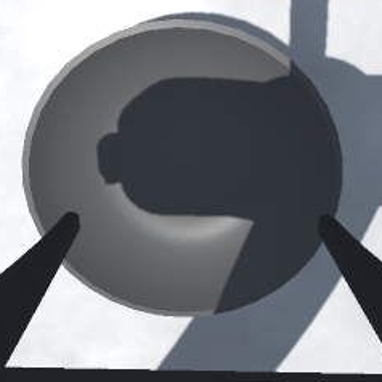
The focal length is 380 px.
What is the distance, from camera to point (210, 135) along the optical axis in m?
0.184

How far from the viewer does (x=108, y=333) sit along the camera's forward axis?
0.795 feet

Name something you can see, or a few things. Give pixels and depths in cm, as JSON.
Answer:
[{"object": "bowl", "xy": [183, 167], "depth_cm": 19.2}]

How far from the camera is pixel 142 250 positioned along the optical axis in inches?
8.06

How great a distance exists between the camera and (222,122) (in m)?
0.181
